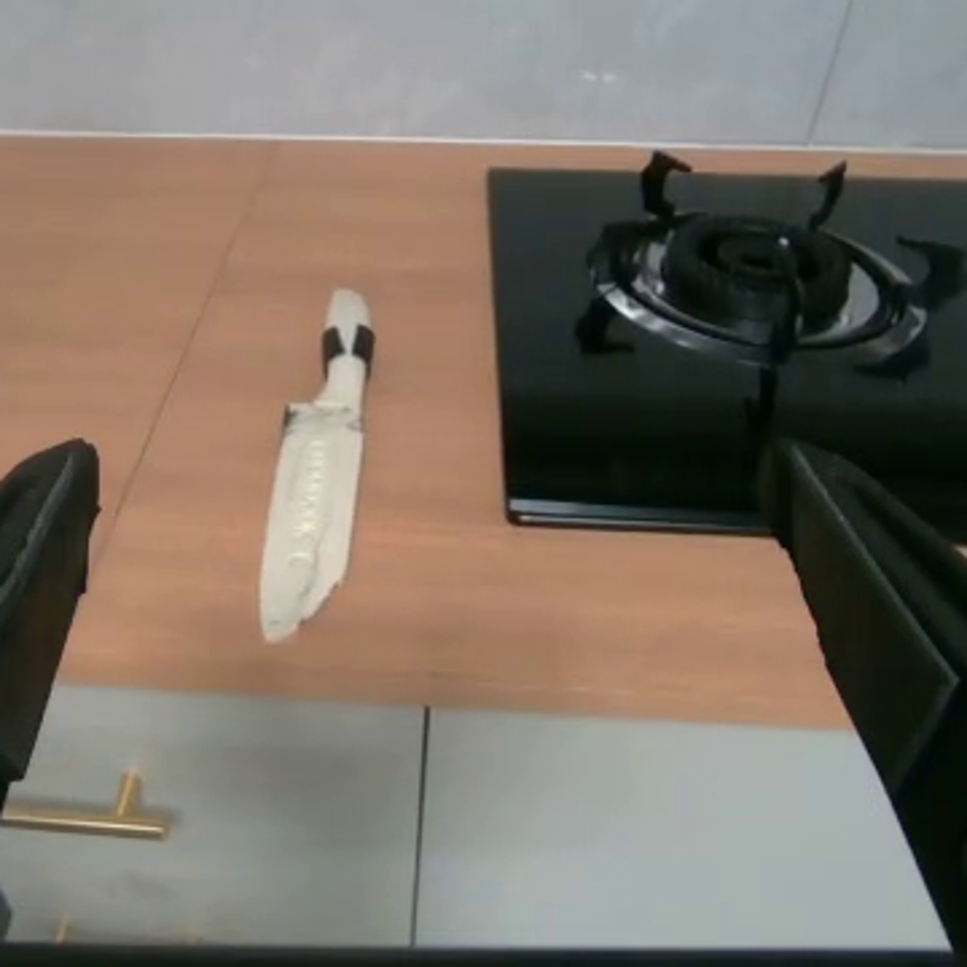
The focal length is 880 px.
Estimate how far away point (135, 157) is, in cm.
76.1
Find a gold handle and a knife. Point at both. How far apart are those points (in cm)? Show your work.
Gold handle: pixel (124, 823), depth ≈ 45.9 cm
Knife: pixel (310, 522), depth ≈ 41.2 cm
Gap in the image plane ≈ 18.8 cm
Depth gap = 45.9 − 41.2 = 4.7 cm
Straight-line distance = √(gap in the image plane² + depth gap²) = √(18.8² + 4.7²) = 19.4 cm
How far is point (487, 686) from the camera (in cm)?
35.9
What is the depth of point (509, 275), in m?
0.585
